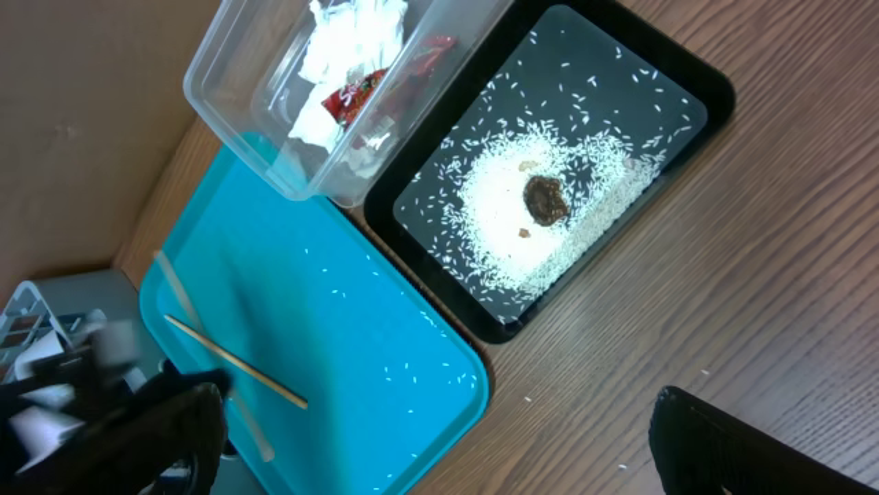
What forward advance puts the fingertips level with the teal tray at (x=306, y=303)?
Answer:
Looks like 0.350m.
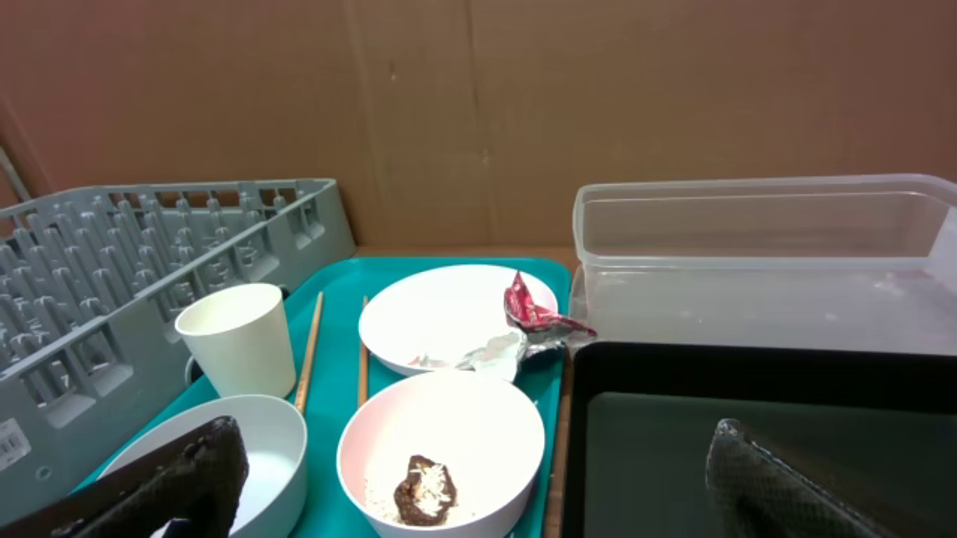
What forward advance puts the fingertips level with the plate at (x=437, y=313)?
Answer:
Looks like 0.360m.
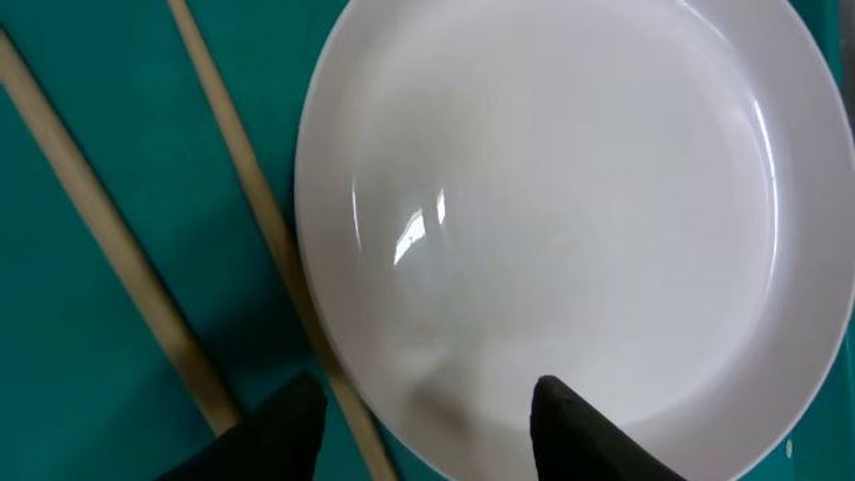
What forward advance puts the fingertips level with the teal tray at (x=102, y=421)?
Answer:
Looks like 0.011m.
